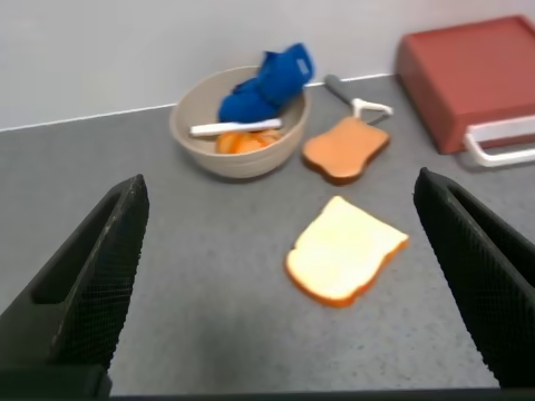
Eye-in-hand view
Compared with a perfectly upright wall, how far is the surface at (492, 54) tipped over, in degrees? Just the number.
90

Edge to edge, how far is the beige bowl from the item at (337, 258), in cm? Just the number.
7.6

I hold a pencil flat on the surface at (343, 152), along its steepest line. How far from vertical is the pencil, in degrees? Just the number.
88

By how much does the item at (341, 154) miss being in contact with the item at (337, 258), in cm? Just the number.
3.2

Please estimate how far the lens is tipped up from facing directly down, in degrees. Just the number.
38

